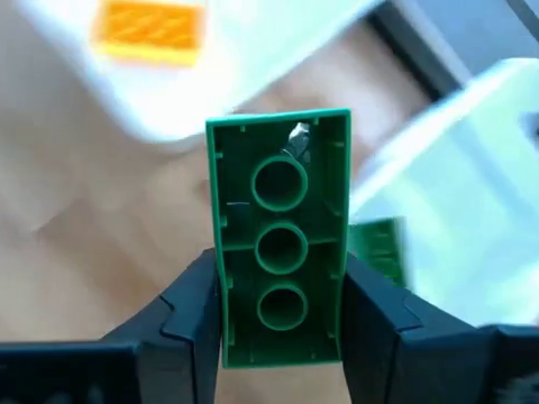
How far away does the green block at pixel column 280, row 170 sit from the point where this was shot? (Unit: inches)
3.4in
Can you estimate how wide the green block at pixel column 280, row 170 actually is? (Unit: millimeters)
30mm
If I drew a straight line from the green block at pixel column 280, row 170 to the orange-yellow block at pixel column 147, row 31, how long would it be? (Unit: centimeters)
17.9cm
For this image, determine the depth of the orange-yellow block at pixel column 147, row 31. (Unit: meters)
0.222m
